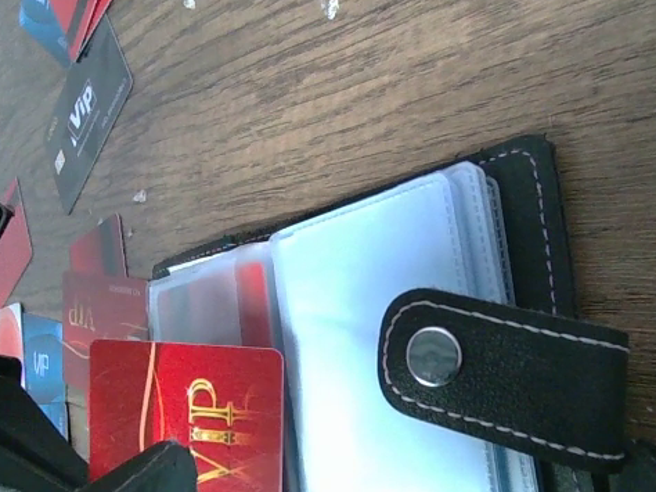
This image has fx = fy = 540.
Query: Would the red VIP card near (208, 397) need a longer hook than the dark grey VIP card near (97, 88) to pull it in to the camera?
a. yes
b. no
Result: b
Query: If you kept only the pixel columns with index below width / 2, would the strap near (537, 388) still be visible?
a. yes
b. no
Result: b
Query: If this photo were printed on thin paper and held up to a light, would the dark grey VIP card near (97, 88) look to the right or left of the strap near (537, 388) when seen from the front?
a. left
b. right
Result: a
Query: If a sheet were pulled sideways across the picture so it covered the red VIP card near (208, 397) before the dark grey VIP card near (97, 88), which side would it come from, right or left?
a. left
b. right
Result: b
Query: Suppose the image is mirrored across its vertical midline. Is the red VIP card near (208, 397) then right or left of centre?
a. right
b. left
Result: a
